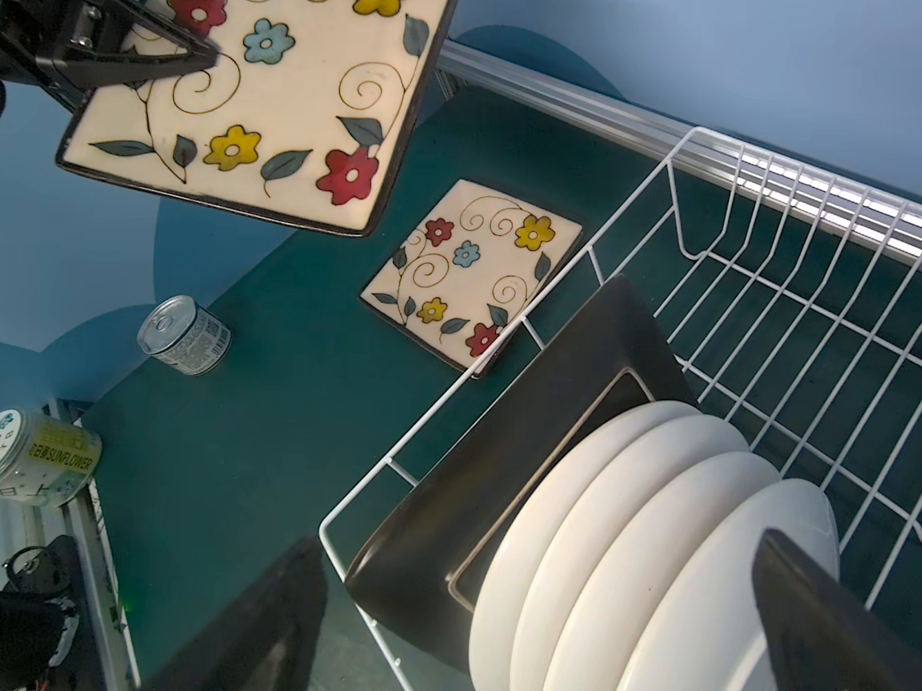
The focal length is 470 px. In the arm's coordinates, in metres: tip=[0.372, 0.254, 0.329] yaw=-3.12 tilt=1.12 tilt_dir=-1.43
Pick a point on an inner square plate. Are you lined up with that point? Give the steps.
Inner square plate: at (273, 134)
Where the gripper would land if lowered straight down: (595, 609)
Offset right in the picture: about -0.168 m
Offset up in the picture: about 0.229 m
Picture right, in the arm's axes = (cos(yaw), sin(yaw)) = (cos(-3.12), sin(-3.12)) = (-1.000, -0.022)
Picture up, in the arm's axes = (-sin(yaw), cos(yaw)) = (0.022, -1.000)
Move = offset right * picture right + offset up * picture up = -0.168 * (-1.000, -0.022) + 0.229 * (0.022, -1.000) = (0.173, -0.225) m
New position = tip + move = (0.372, 0.254) + (0.173, -0.225) = (0.545, 0.029) m
Length of the move = sqrt(0.173^2 + (-0.225)^2) = 0.284 m
Lined up (within 0.02 m)? 0.284 >= 0.02, so no
